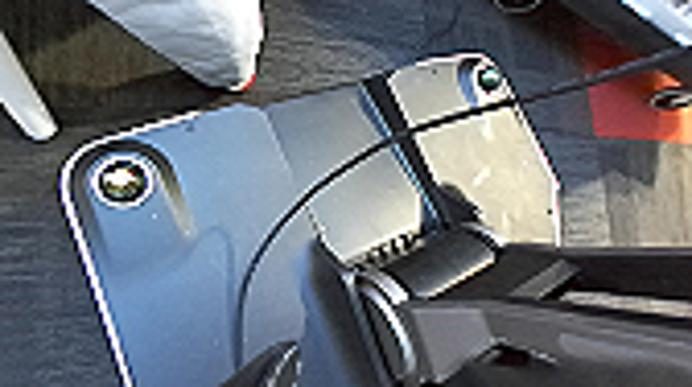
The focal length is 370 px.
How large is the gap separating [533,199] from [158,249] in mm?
543

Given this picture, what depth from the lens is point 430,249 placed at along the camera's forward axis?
42.4cm

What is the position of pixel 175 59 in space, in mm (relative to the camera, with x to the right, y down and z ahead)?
(-252, -219, 558)

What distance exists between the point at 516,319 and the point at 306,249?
24.5 cm

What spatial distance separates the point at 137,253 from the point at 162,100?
0.392 metres

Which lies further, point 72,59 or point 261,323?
point 72,59

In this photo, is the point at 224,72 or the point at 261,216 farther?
the point at 224,72

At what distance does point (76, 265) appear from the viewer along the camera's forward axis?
0.567m

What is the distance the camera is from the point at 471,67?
603 millimetres

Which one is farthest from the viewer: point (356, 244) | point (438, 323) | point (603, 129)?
point (603, 129)

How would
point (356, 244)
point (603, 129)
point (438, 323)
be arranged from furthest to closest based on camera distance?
1. point (603, 129)
2. point (356, 244)
3. point (438, 323)

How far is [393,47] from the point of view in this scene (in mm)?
914

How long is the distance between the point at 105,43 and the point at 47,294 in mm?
425

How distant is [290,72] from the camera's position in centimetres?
79.7

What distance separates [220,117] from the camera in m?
0.440

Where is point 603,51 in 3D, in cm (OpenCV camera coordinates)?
(89.4, -52.0, 124.8)

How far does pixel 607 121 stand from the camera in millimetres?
1182

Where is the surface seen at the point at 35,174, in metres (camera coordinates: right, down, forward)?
(-0.474, -0.045, 0.568)

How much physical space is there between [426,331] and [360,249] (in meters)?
0.171

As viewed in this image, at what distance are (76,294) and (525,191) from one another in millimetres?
719

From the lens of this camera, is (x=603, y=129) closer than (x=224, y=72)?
No

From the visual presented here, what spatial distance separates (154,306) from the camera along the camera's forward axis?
0.364 meters

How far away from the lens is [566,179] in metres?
1.079
